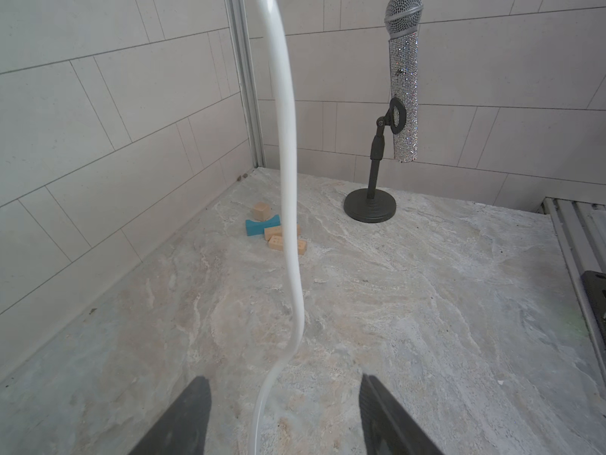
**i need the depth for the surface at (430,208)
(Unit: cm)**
58.1

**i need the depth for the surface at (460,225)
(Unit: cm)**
53.3

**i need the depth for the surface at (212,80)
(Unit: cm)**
59.6

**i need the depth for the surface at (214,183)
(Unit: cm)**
66.7

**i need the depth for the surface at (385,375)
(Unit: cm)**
32.4

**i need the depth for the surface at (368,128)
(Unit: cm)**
66.6

